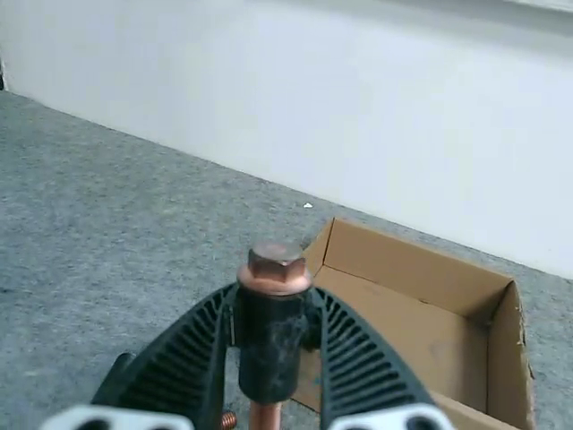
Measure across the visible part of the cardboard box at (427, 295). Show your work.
Physical size ≈ 17.5 cm
Opposite edges: (358, 226), (532, 401)
Apparent size = sqrt((532 - 358)^2 + (401 - 226)^2) = 247 px
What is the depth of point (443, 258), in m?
0.328
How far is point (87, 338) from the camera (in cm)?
26.4
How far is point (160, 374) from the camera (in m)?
0.085
